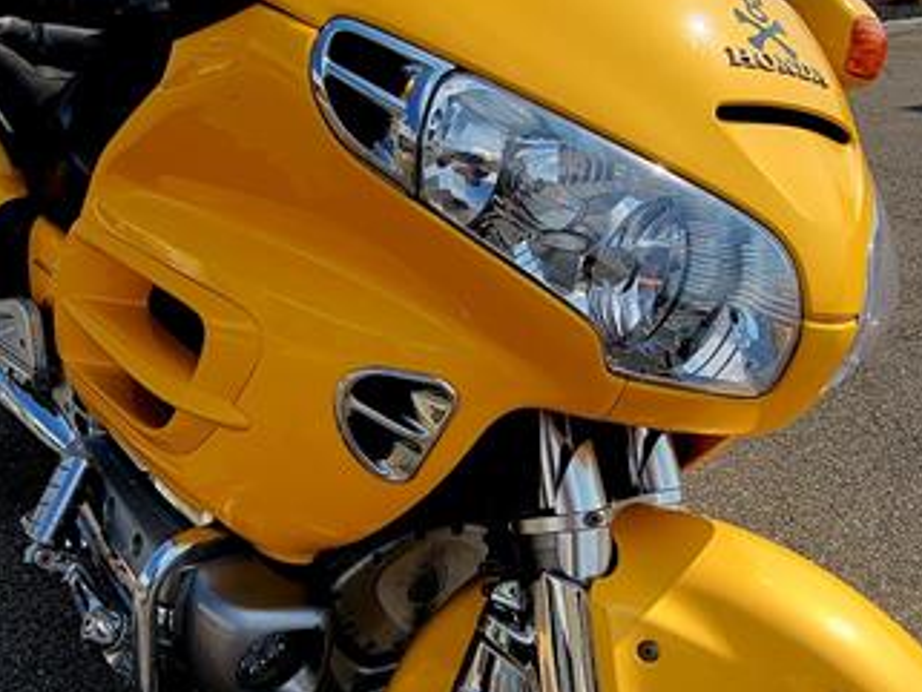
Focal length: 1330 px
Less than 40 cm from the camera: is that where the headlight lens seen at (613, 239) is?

No.

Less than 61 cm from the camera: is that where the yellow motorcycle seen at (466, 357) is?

No.

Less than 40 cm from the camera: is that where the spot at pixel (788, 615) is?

No.

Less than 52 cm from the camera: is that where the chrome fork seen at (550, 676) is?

No.

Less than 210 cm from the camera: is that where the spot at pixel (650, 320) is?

Yes.

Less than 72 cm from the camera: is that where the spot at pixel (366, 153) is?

No.

